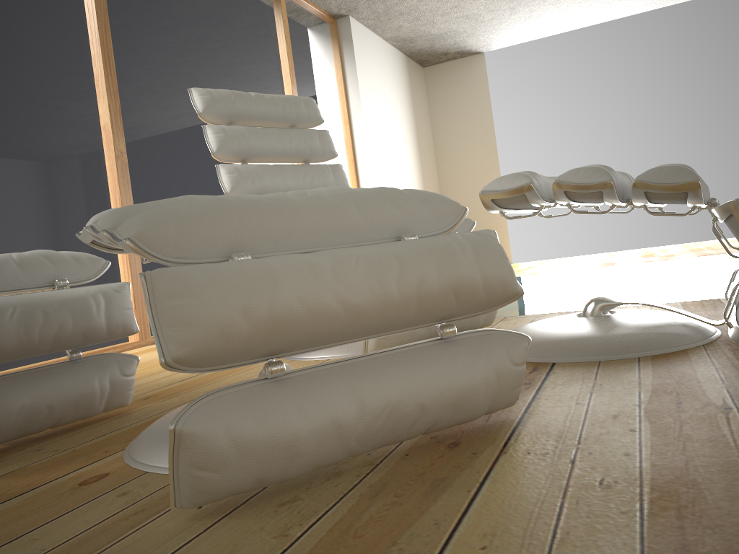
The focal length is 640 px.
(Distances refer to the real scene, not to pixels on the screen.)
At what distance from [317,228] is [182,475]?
388 mm

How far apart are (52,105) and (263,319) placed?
2519mm

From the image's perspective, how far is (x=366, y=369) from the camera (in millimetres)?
866

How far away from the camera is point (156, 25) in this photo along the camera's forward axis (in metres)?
3.52

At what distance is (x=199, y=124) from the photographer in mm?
3756

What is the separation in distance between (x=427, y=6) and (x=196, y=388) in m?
4.91

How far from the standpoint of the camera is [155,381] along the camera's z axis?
6.27 feet

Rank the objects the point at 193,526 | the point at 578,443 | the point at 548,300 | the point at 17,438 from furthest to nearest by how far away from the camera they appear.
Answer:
the point at 548,300 → the point at 17,438 → the point at 578,443 → the point at 193,526

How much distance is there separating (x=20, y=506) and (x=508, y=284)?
768 mm

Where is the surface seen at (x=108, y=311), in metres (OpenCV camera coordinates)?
(-0.57, 0.12, 1.39)

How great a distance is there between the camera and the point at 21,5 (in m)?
2.72

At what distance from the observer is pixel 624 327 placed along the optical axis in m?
1.44

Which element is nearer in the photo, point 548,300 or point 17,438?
point 17,438

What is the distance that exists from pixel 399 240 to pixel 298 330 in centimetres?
29

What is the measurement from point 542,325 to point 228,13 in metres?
3.41

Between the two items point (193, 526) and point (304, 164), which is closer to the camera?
point (193, 526)

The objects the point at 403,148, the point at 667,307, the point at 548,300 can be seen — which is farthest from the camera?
the point at 403,148

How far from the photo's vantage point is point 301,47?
5087 millimetres

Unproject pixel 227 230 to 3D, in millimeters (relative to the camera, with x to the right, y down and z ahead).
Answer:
(-194, -38, 877)

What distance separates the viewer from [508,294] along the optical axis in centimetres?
98

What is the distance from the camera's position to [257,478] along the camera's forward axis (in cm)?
76

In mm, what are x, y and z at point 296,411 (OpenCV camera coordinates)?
(-90, 188, 783)

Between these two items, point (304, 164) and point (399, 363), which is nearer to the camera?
point (399, 363)
